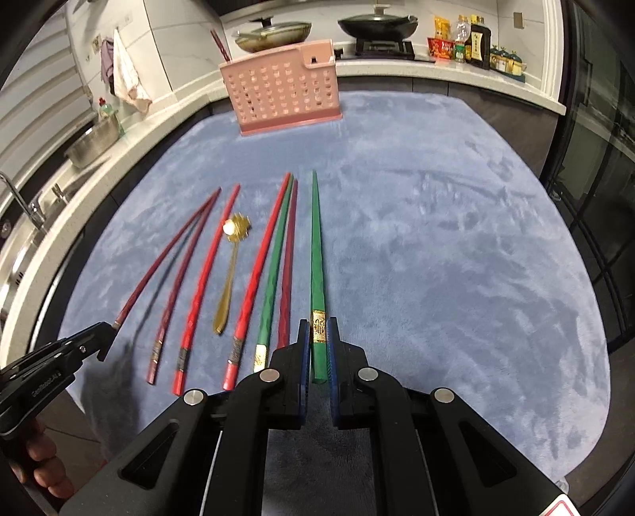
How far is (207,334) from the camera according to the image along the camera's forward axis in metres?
0.178

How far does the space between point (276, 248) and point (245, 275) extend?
3.6 centimetres

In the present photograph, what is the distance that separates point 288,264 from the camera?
0.661 ft

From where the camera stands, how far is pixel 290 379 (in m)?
0.072

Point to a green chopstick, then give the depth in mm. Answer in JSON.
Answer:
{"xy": [316, 258], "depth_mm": 191}

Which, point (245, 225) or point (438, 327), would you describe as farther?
point (245, 225)

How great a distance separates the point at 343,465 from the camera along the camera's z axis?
0.111m

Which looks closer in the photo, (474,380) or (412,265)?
(474,380)

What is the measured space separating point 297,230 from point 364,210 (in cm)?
6.6

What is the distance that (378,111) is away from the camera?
375 mm

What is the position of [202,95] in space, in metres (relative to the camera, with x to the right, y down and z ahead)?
(-0.393, -0.579, 0.609)

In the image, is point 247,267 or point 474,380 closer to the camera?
point 474,380

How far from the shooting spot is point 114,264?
0.830ft

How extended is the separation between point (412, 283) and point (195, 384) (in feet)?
0.596

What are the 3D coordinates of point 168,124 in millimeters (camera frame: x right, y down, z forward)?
(-414, -392, 498)

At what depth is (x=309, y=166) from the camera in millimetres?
286

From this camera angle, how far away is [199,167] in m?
0.348

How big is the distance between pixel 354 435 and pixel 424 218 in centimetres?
18.6
